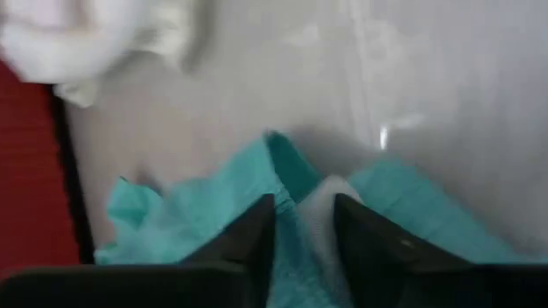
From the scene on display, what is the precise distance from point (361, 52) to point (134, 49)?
194 millimetres

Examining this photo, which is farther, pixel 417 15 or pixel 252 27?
pixel 252 27

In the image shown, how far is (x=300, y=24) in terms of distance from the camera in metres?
0.159

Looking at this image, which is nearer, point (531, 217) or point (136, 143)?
point (531, 217)

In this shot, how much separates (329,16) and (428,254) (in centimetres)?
12.8

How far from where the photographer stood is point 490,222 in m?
0.117

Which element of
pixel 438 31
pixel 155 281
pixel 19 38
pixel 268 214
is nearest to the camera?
pixel 155 281

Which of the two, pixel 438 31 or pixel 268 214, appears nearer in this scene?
pixel 268 214

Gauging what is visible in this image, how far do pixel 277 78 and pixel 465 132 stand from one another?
4.04 inches

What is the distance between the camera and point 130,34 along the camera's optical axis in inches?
8.67

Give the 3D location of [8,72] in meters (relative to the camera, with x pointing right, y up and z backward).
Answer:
(-0.312, 0.096, -0.335)

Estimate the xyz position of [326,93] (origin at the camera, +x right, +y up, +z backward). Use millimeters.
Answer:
(29, 33, -154)

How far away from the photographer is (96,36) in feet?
0.739

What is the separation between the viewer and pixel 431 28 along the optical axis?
4.76 inches

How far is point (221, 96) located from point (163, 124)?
0.081 m

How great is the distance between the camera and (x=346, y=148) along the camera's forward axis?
0.496ft

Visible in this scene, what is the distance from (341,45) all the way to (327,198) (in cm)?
8.1

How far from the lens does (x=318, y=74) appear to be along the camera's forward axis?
0.512 feet

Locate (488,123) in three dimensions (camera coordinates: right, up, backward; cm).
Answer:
(8.7, 1.2, -11.3)

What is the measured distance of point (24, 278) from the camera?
0.036 metres

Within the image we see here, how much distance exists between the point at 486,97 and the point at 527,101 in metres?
0.013

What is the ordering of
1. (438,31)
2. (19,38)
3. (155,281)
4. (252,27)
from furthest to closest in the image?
(19,38) > (252,27) > (438,31) > (155,281)

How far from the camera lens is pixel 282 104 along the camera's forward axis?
17.3 cm
